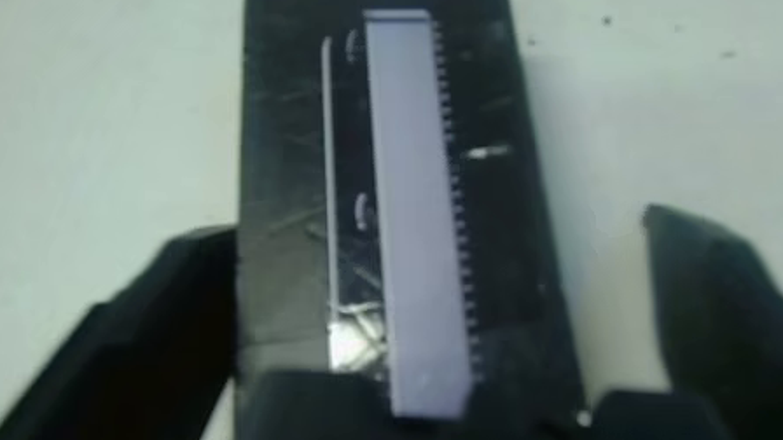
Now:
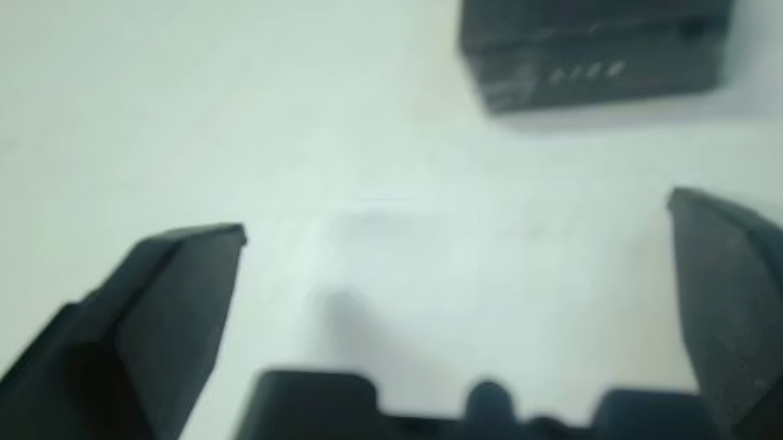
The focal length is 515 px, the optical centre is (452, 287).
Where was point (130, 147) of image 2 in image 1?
out of view
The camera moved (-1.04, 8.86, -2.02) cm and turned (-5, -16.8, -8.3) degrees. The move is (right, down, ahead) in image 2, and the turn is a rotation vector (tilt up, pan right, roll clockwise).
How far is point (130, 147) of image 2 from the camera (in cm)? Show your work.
Match in image 1: out of view, so can't triangulate
Depth by eye ≈ 15.7 cm
